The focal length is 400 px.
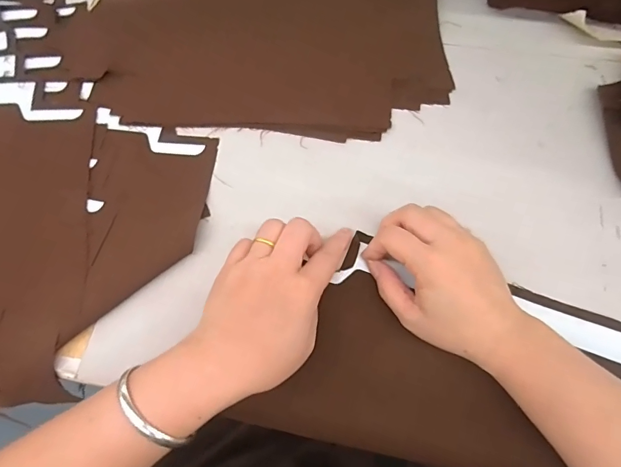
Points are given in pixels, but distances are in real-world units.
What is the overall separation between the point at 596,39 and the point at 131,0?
0.495 m

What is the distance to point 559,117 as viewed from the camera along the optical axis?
358 millimetres

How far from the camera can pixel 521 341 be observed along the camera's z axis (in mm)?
257

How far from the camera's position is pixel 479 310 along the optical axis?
0.864 feet

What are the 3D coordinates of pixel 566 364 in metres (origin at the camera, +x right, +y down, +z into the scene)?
(0.163, 0.082, 0.251)

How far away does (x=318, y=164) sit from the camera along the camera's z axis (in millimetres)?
370

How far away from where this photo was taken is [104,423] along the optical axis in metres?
0.246

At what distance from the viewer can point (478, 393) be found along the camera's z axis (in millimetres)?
279

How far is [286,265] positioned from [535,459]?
207 millimetres

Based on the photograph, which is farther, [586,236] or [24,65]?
[24,65]

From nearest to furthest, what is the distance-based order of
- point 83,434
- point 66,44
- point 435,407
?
point 83,434 → point 435,407 → point 66,44

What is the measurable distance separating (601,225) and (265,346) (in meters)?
0.293

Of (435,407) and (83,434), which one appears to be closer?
(83,434)

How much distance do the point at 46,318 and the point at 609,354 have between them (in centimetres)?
43.7

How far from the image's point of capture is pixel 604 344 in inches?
12.41

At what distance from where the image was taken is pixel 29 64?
1.323 ft

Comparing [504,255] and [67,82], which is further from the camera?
[67,82]

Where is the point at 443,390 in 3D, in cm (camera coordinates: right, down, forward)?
(9.5, 11.0, 28.7)

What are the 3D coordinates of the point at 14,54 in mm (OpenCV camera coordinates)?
(-289, -177, 403)

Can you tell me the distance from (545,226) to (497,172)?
62 mm

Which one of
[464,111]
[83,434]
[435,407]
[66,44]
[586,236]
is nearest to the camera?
[83,434]

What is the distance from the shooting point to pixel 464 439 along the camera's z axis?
0.281 m

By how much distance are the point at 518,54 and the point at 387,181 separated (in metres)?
0.199
